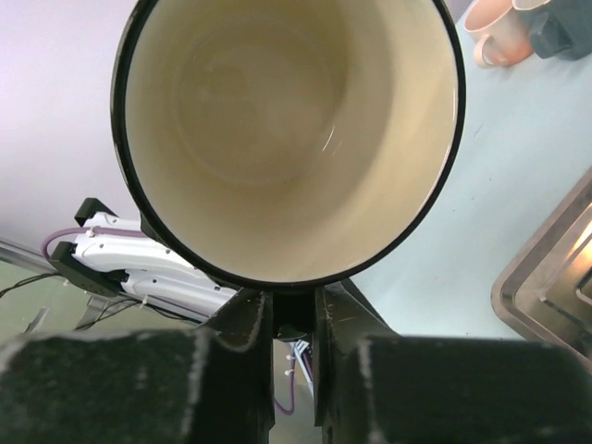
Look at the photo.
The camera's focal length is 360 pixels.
Q1. How far away does point (x=505, y=314) sit from the point where this was shot? Answer in a sentence.
A1. From the lens, point (x=505, y=314) is about 38.8 centimetres away.

Q2. Need the closer of point (x=539, y=160) and point (x=302, y=82) to the camera. Answer in a sentence.
A2. The nearer to the camera, of point (x=539, y=160) and point (x=302, y=82), is point (x=302, y=82).

Q3. how far is it point (x=264, y=34) to point (x=505, y=314)
Answer in a sentence.
A3. The segment joining point (x=264, y=34) and point (x=505, y=314) has a length of 39.0 centimetres.

Q4. Please estimate how far point (x=226, y=224) lies from point (x=358, y=236). Answer in a sentence.
A4. A straight line from point (x=226, y=224) to point (x=358, y=236) would be 4.3 centimetres long.

